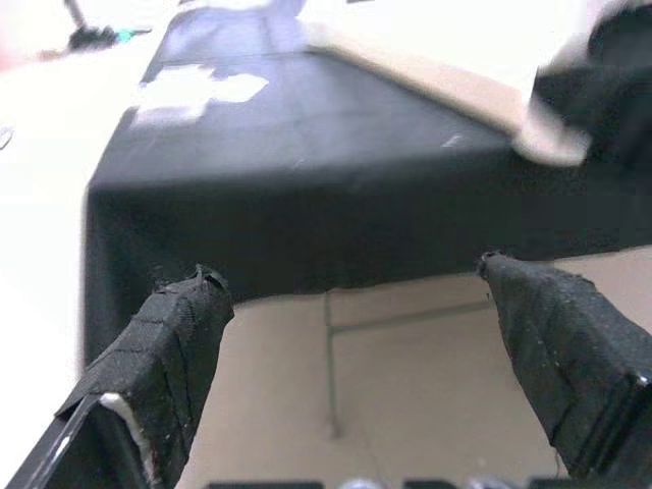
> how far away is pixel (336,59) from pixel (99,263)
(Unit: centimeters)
28.5 cm
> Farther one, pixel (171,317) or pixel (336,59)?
pixel (336,59)
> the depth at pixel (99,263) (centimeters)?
25.0 cm
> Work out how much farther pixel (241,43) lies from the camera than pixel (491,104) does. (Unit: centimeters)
16.5 cm
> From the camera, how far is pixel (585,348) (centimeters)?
7.0 cm
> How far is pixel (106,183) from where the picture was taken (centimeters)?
24.9 cm
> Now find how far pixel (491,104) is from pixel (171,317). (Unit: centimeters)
26.9 cm
